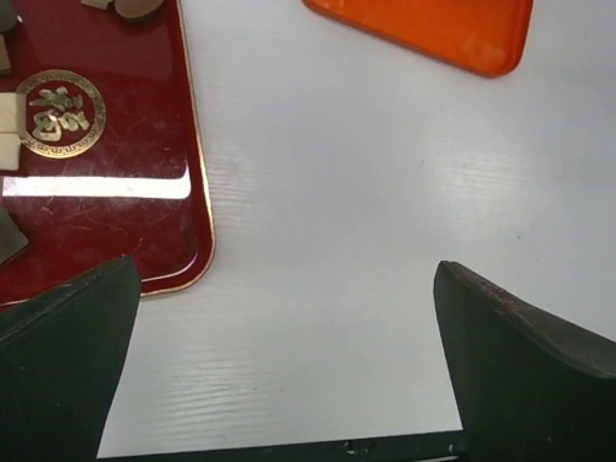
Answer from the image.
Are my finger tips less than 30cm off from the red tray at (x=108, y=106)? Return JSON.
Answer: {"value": true}
